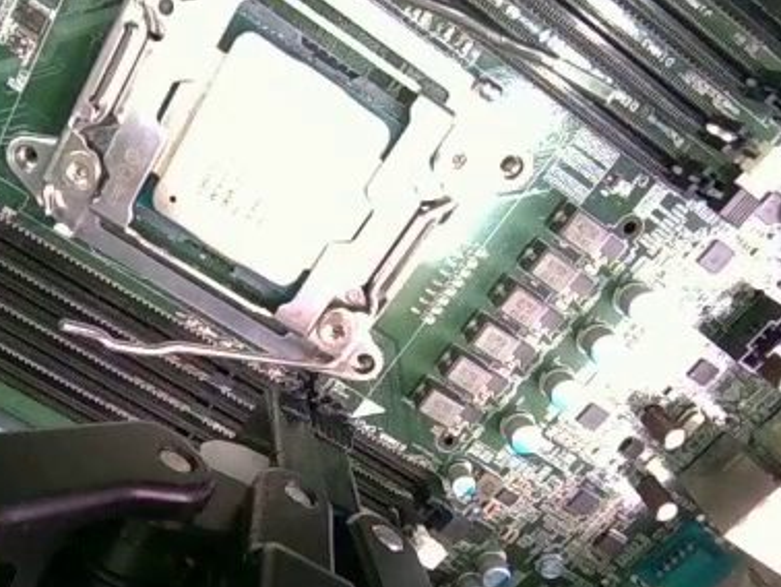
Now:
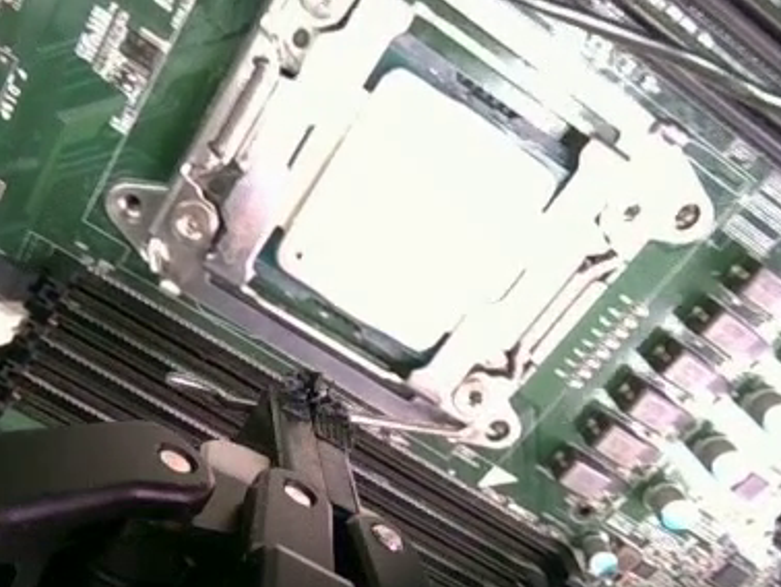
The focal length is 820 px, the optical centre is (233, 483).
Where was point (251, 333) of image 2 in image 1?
[139, 274]
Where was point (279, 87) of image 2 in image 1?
[147, 49]
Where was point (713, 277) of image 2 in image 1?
[540, 222]
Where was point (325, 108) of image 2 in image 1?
[187, 67]
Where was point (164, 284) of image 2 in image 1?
[58, 227]
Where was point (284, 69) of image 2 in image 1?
[151, 32]
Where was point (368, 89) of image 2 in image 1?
[223, 50]
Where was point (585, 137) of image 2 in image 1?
[414, 94]
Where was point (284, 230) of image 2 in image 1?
[158, 176]
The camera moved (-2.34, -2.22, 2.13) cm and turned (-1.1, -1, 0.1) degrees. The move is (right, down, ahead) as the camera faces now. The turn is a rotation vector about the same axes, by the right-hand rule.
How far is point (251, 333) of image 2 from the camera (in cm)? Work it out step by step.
Match in image 1: (139, 274)
Lens distortion: small
Corrected for the turn = (139, 274) rotated by (1.1, 1, -0.1) degrees = (153, 258)
Disparity in x = 153 - 251 = -98 px
Pixels from centre = 153 - 233 = -80 px
Depth = (focal length × move right - pixels from centre × move ahead) / disparity = (820 × (-2.34) - (-80) × 2.13) / (-98) = (-1918.8 - (-170.4)) / (-98) = -1748.4 / (-98) = 17.8 cm
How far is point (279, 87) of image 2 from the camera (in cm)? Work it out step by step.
Match in image 1: (147, 49)
Lens distortion: small
Corrected for the turn = (147, 49) rotated by (1.1, 1, -0.1) degrees = (160, 30)
Disparity in x = 160 - 279 = -119 px
Pixels from centre = 160 - 233 = -73 px
Depth = (focal length × move right - pixels from centre × move ahead) / disparity = (820 × (-2.34) - (-73) × 2.13) / (-119) = (-1918.8 - (-155.49)) / (-119) = -1763.31 / (-119) = 14.8 cm
